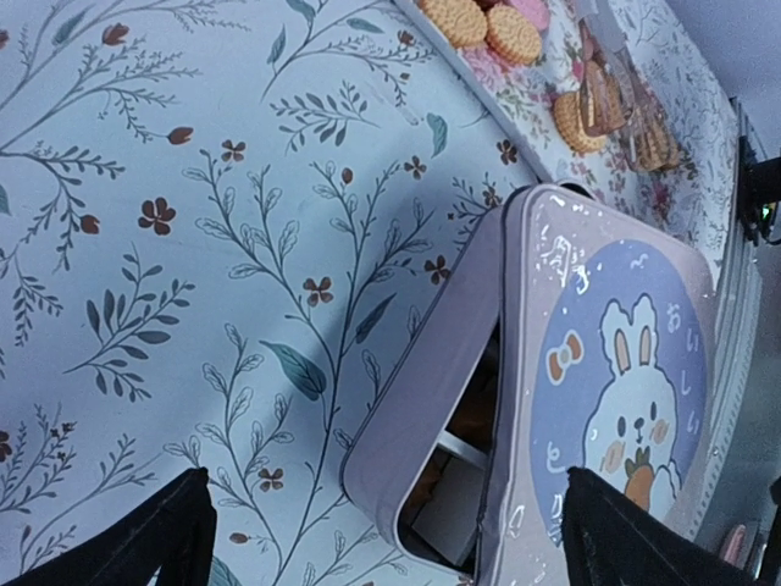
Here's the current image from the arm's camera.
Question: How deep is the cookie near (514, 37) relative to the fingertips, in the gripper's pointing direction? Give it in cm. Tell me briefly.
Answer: Approx. 22.7 centimeters.

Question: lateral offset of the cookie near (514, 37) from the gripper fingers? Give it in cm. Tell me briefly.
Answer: Something like 8.5 centimeters right.

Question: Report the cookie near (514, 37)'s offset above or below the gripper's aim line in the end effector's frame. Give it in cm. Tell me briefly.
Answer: Shift 13.8 centimeters up.

